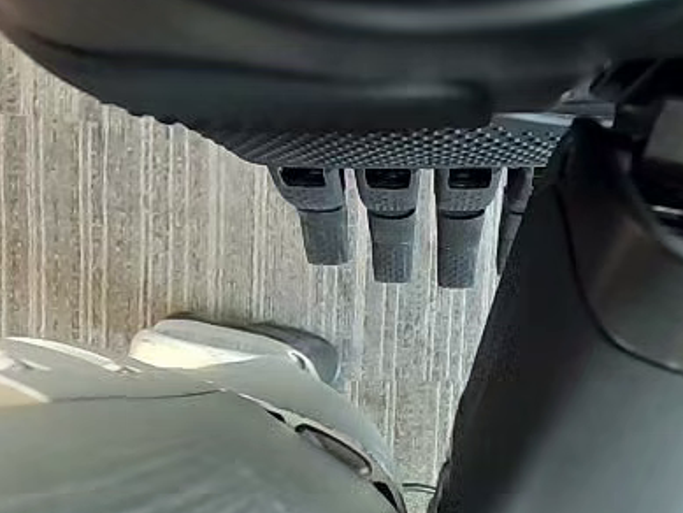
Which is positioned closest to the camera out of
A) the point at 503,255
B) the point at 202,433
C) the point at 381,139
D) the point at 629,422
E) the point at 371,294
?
the point at 629,422

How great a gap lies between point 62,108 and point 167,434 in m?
0.643

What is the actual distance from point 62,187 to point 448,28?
2.313ft

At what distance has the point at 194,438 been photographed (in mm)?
122

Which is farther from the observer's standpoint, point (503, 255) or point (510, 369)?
point (503, 255)

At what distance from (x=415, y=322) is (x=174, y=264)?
290 mm

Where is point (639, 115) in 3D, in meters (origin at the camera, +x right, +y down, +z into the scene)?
(0.030, -0.014, 0.050)

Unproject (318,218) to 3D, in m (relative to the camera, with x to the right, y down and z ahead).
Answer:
(-0.007, -0.012, 0.166)

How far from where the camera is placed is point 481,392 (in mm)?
70

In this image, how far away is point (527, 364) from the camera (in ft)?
0.194

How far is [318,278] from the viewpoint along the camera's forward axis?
0.628m

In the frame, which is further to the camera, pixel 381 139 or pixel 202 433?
pixel 202 433

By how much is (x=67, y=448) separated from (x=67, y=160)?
0.632 meters

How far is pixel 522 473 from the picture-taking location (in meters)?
0.063

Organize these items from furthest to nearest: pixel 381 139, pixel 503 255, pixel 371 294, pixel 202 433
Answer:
1. pixel 371 294
2. pixel 503 255
3. pixel 202 433
4. pixel 381 139

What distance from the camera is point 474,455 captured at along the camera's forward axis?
0.233 feet

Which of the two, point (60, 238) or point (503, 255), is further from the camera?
point (60, 238)

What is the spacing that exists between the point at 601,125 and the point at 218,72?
0.133 ft

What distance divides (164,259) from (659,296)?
66.1 cm

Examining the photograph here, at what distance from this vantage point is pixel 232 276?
2.174ft

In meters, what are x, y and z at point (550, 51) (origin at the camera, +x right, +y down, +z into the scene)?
(0.019, -0.019, 0.047)

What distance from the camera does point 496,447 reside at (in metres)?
0.067

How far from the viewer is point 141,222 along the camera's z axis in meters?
0.664
